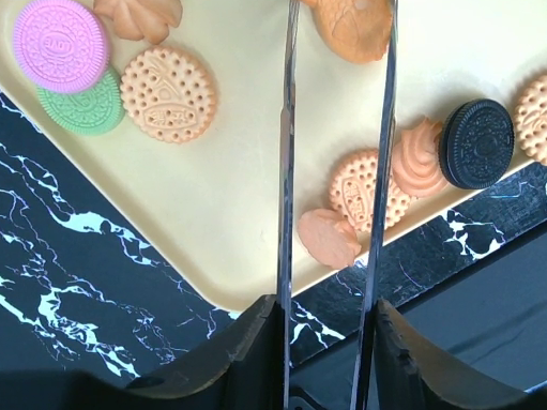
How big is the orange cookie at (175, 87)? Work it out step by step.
Actual size ≈ 4.8 cm
Endpoints: (138, 126), (200, 63)
Size in the image = √((200 − 138)² + (126 − 63)²) = 88 px
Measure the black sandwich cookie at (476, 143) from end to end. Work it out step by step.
Actual size ≈ 4.4 cm
Endpoints: (476, 101), (476, 188)
Size in the image = 188 − 101 = 87 px
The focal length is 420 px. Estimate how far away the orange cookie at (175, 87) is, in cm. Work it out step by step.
Distance = focal length × actual size ÷ size in the image = 420 × 4.8 ÷ 88 = 22.9 cm
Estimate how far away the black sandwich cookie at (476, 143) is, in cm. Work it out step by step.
Distance = focal length × actual size ÷ size in the image = 420 × 4.4 ÷ 87 = 21.2 cm
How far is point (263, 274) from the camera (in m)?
0.28
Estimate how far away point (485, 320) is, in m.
0.30
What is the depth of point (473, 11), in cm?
20.4
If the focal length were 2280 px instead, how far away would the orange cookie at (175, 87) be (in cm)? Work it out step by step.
Distance = focal length × actual size ÷ size in the image = 2280 × 4.8 ÷ 88 = 124.4 cm
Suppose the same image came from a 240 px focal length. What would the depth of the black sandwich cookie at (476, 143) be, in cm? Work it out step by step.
Distance = focal length × actual size ÷ size in the image = 240 × 4.4 ÷ 87 = 12.1 cm
